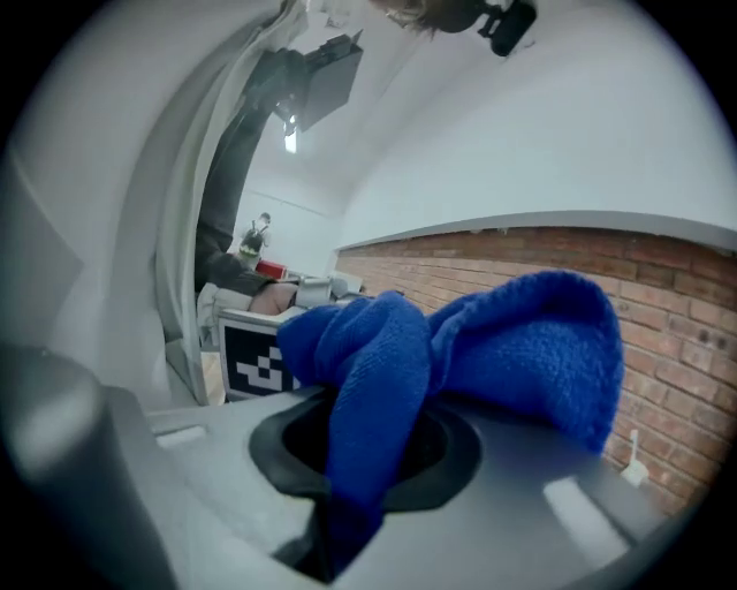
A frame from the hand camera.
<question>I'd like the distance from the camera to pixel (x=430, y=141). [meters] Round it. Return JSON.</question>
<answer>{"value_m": 1.05}</answer>
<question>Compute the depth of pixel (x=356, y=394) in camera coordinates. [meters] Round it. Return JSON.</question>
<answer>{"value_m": 0.07}</answer>
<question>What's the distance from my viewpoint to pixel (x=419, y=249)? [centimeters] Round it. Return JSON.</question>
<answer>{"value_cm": 119}</answer>
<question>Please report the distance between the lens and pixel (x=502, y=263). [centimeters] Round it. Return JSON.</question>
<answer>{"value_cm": 63}</answer>
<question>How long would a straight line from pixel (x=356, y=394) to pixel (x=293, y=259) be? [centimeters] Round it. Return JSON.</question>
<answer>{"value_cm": 389}</answer>
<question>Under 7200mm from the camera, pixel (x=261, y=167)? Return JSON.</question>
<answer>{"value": true}</answer>
